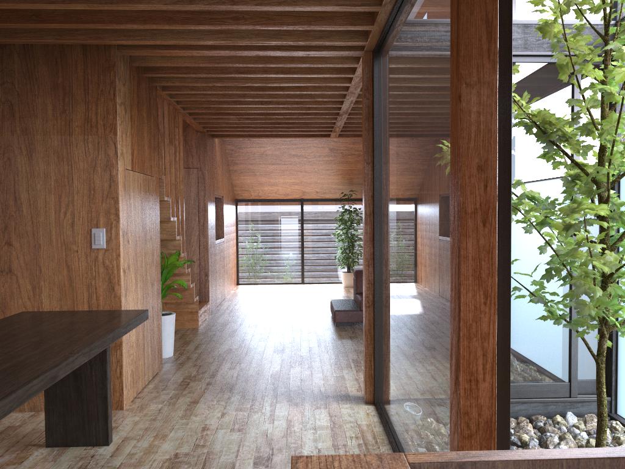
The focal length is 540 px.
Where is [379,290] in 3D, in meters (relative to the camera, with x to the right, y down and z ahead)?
(0.37, 0.34, 3.44)

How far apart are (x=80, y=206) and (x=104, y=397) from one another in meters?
1.22

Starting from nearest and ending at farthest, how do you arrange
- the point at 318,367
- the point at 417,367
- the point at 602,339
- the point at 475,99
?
the point at 475,99
the point at 417,367
the point at 602,339
the point at 318,367

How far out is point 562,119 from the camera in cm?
267

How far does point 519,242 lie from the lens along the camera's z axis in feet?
11.8

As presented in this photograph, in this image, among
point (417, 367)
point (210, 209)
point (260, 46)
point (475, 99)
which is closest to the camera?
point (475, 99)

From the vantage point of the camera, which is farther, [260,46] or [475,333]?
[260,46]

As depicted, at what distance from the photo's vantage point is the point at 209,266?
6.85 metres

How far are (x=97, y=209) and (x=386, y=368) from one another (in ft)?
6.74

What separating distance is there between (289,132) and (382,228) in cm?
380

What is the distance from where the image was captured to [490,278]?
56.9 inches

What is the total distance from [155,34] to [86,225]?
49.4 inches

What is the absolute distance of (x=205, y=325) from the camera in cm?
621

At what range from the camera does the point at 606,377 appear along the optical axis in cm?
369

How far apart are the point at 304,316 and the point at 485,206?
539cm

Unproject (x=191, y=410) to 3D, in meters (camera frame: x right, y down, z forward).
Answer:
(-0.83, 1.11, 3.47)

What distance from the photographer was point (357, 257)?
921 centimetres

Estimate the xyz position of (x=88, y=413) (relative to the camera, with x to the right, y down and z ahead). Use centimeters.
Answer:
(-126, 95, 292)

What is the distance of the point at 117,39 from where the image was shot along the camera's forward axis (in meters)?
3.24

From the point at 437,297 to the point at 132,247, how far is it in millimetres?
2401

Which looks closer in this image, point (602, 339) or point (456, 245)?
point (456, 245)

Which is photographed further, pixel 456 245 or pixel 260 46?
pixel 260 46

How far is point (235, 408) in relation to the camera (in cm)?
349
